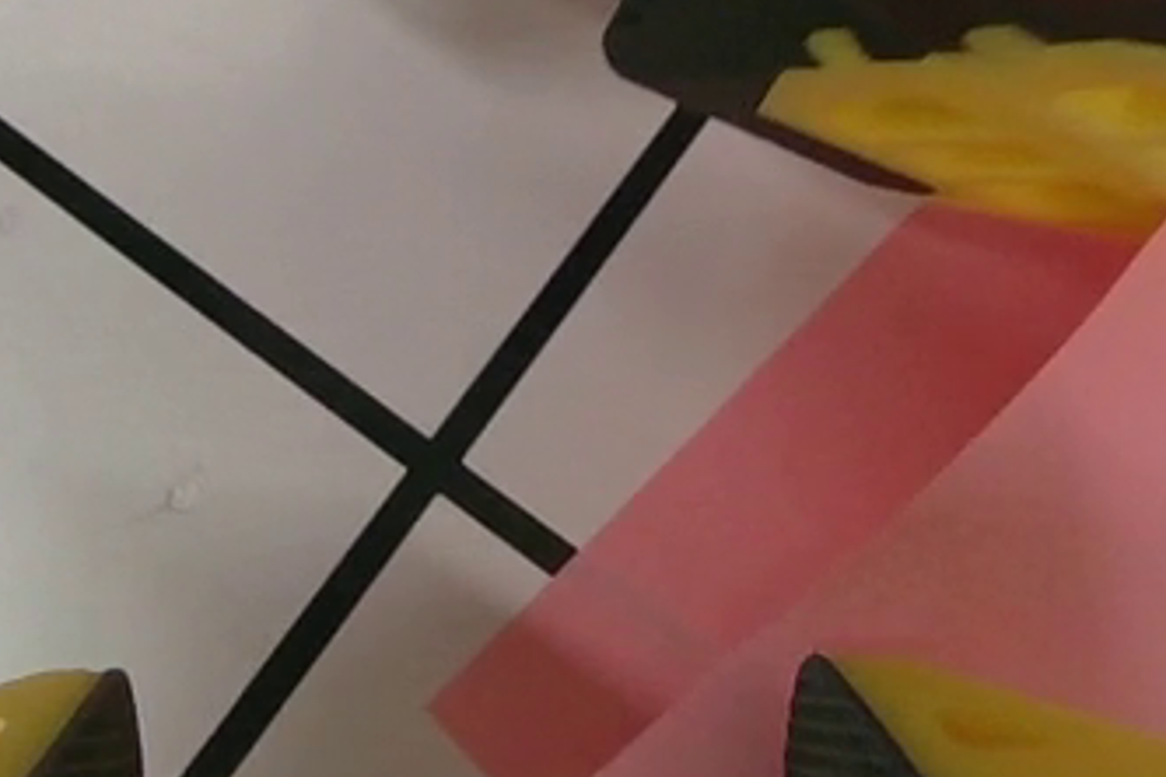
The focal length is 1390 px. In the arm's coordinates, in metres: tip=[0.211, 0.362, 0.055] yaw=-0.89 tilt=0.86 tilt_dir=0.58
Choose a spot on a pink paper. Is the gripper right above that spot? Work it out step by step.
Pink paper: at (964, 302)
Going straight down, the gripper lands at: (414, 757)
Error right in the image ≈ 0.064 m
Error up in the image ≈ 0.047 m
Image right, in the arm's axes = (cos(yaw), sin(yaw)) = (cos(-0.89), sin(-0.89)) = (0.629, -0.777)
Image up, in the arm's axes = (-sin(yaw), cos(yaw)) = (0.777, 0.629)
Move = error right × image right + error up × image up = 0.064 × (0.629, -0.777) + 0.047 × (0.777, 0.629) = (0.077, -0.020) m
Target = tip + move = (0.211, 0.362) + (0.077, -0.020) = (0.288, 0.342) m
Length of the move = √(0.077² + (-0.020)²) = 0.080 m
Lined up (within 0.02 m)? 0.080 ≥ 0.02, so no
